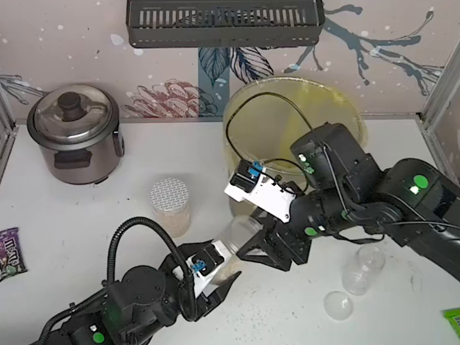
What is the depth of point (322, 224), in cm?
54.7
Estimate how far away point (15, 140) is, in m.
1.209
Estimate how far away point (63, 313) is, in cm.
61.0
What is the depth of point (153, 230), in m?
0.572
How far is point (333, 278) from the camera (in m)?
0.935
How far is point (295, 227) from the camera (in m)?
0.569
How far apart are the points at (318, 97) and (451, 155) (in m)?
0.519
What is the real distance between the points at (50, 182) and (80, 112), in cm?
21.8
